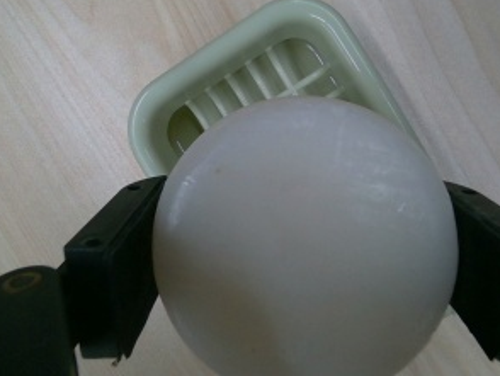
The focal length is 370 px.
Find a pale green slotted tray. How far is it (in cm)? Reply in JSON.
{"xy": [289, 53], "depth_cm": 13.9}
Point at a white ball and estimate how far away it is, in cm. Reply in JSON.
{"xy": [306, 254], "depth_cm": 7.3}
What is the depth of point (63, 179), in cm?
16.6
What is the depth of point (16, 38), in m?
0.161
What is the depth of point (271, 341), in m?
0.076
